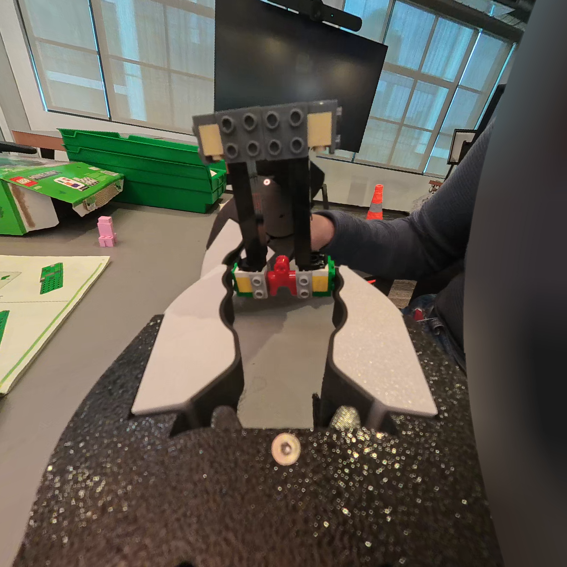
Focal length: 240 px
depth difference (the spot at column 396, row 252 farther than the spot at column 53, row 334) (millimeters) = 170
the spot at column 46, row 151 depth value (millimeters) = 801
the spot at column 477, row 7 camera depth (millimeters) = 3122
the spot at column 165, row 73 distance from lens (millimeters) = 3063
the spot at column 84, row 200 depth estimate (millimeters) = 354
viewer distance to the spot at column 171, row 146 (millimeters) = 654
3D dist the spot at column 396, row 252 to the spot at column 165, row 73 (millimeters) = 4140
